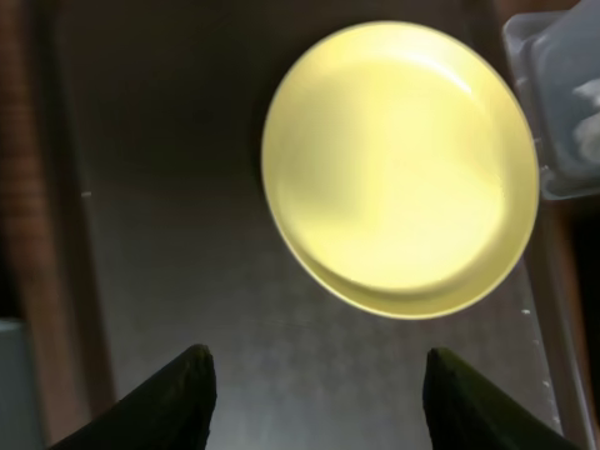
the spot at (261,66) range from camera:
25.4 cm
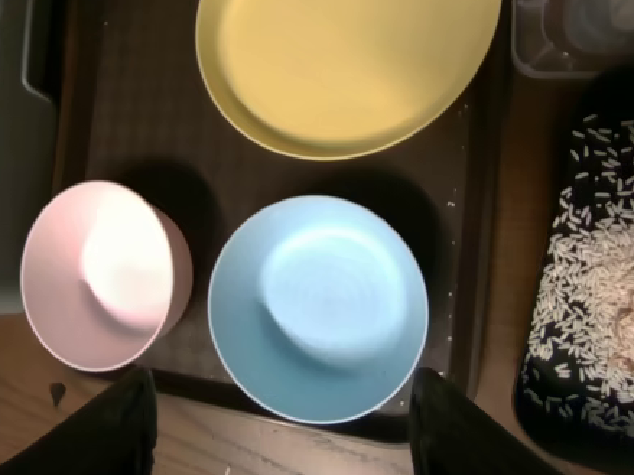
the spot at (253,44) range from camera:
31.4 cm
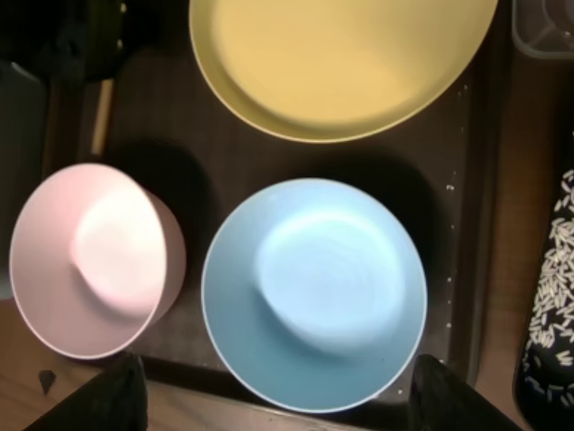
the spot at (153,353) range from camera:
32.5 cm
